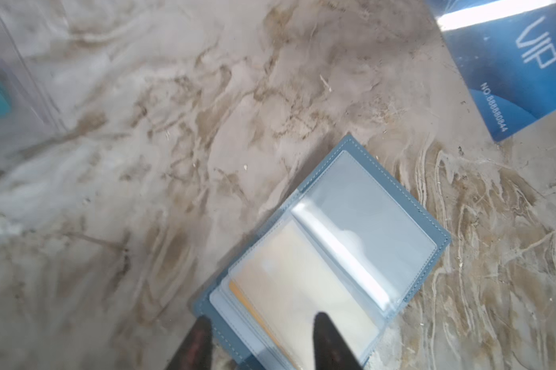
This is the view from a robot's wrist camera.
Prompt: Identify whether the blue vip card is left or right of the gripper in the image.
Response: The blue vip card? right.

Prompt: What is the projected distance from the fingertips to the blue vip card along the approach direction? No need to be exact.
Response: Around 7 centimeters to go.

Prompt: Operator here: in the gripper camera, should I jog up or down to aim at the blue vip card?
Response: It has to go up to point at the blue vip card.

